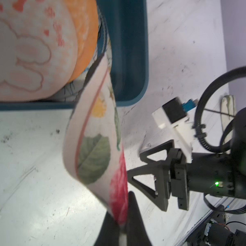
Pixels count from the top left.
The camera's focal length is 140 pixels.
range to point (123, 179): 3.3 inches
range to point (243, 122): 6.0 inches
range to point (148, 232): 13.0 inches
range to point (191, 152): 8.9 inches
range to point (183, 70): 15.1 inches
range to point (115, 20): 10.7 inches
